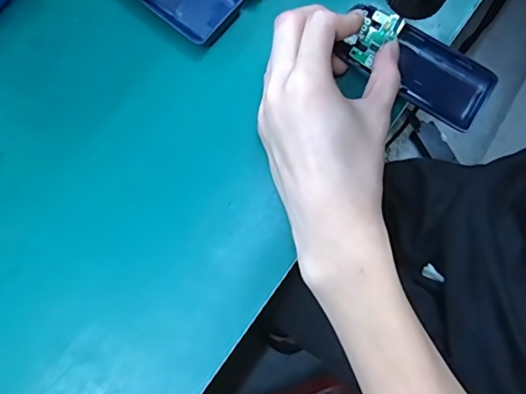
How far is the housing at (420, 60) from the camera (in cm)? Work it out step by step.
Edges: (349, 9), (490, 94)
True size ≈ 10.5 cm
Size in pixels = √((490 - 349)² + (94 - 9)²) = 165 px
Focal length ≈ 480 px
Distance from the camera = focal length · true size / size in pixels = 480 · 10.5 / 165 = 30.5 cm
